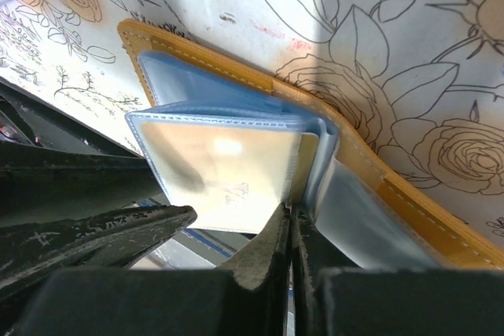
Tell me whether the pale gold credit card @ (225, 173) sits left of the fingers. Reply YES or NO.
YES
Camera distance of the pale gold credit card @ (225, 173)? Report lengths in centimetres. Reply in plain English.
The depth is 12.4 centimetres.
